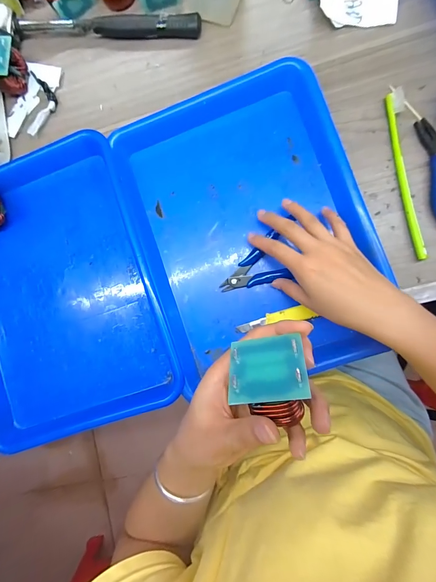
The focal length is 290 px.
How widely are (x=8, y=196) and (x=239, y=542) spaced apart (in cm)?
45.5

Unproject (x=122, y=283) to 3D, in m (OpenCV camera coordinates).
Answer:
(-0.117, -0.009, 0.352)

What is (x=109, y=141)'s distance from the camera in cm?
33.6

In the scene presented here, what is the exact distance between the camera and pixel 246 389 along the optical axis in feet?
0.55

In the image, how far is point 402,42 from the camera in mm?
332

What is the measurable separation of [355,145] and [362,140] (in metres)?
0.01

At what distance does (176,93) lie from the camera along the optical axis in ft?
1.21

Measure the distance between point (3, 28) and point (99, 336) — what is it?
1.351 feet

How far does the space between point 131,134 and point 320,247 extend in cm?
25.4

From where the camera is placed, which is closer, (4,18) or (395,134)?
(395,134)

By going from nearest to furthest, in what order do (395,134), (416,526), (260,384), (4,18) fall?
(260,384) → (416,526) → (395,134) → (4,18)

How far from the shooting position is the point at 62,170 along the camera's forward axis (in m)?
0.36

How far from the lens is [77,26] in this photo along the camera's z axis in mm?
363

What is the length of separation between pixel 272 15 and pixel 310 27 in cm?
4.9

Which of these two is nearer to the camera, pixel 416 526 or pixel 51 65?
pixel 416 526

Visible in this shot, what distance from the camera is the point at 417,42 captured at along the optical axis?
33.5 cm

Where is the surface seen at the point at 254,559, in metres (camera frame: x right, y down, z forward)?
(0.025, 0.182, 0.194)

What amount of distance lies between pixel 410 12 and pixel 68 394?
60.3 cm

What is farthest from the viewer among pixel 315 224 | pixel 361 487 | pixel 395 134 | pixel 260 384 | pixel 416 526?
pixel 395 134

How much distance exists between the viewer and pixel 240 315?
337 millimetres

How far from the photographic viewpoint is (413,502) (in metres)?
0.22

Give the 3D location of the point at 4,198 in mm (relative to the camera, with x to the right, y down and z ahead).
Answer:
(-279, -121, 376)

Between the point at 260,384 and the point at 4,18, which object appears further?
the point at 4,18
